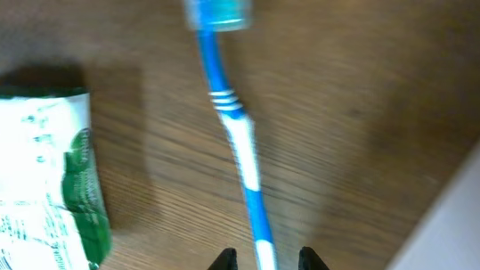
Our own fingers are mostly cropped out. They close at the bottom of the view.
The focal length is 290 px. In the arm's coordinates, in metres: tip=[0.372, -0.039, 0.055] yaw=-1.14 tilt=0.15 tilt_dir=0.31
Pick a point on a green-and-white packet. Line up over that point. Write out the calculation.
Green-and-white packet: at (47, 225)
Where the gripper would land: (267, 187)
Offset right in the image ≈ -0.098 m
Offset up in the image ≈ -0.007 m
Image right, in the arm's axes = (cos(yaw), sin(yaw)) = (cos(-1.14), sin(-1.14)) = (0.418, -0.909)
Image up, in the arm's axes = (-sin(yaw), cos(yaw)) = (0.909, 0.418)
Move = offset right × image right + offset up × image up = -0.098 × (0.418, -0.909) + (-0.007) × (0.909, 0.418) = (-0.047, 0.086) m
Goal = tip + move = (0.372, -0.039) + (-0.047, 0.086) = (0.325, 0.047) m
Length of the move = √((-0.047)² + 0.086²) = 0.098 m
Lined up already (within 0.02 m)? 0.098 ≥ 0.02, so no
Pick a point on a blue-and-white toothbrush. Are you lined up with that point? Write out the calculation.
Blue-and-white toothbrush: at (215, 14)
Where the gripper would land: (267, 187)
Offset right in the image ≈ -0.023 m
Offset up in the image ≈ 0.083 m
Image right, in the arm's axes = (cos(yaw), sin(yaw)) = (cos(-1.14), sin(-1.14)) = (0.418, -0.909)
Image up, in the arm's axes = (-sin(yaw), cos(yaw)) = (0.909, 0.418)
Move = offset right × image right + offset up × image up = -0.023 × (0.418, -0.909) + 0.083 × (0.909, 0.418) = (0.066, 0.056) m
Goal = tip + move = (0.372, -0.039) + (0.066, 0.056) = (0.438, 0.017) m
Length of the move = √(0.066² + 0.056²) = 0.087 m
Lined up (within 0.02 m)? 0.087 ≥ 0.02, so no
